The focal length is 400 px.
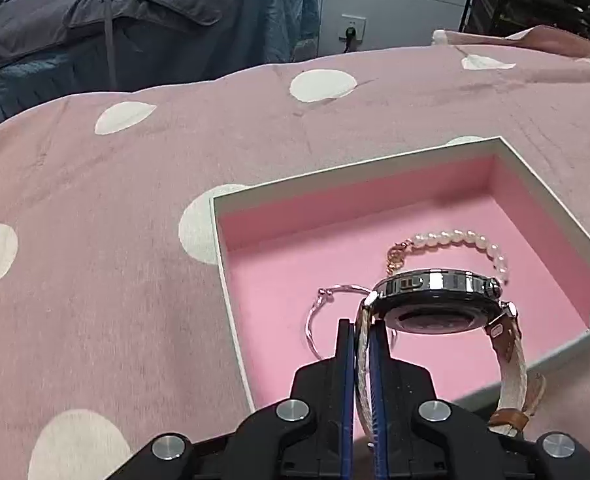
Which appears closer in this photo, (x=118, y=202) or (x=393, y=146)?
(x=118, y=202)

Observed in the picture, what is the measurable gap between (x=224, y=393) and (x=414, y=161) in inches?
7.06

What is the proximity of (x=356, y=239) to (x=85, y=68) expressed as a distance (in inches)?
32.41

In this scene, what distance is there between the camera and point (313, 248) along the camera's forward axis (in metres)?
0.258

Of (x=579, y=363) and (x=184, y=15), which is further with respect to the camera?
(x=184, y=15)

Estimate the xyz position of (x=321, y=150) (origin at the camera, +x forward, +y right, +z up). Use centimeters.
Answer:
(32.2, 2.1, 7.3)

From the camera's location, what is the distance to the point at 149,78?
0.764 m

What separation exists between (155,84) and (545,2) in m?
0.861

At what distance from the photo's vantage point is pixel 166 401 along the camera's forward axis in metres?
0.189

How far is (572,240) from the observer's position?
0.197 metres

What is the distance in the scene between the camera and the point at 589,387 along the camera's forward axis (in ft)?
0.568

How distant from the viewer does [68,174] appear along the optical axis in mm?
307

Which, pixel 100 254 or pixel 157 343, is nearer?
pixel 157 343

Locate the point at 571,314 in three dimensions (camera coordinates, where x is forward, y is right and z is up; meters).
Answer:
(0.206, 0.171, -0.049)

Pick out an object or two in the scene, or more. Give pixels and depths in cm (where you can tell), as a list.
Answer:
- pale green box (549, 205): 21.2 cm
- pearl bracelet (458, 240)
- silver bangle (324, 306)
- silver watch (438, 306): 11.2 cm

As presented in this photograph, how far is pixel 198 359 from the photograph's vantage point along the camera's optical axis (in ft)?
0.684

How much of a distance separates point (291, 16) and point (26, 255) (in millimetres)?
838

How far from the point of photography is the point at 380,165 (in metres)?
0.242
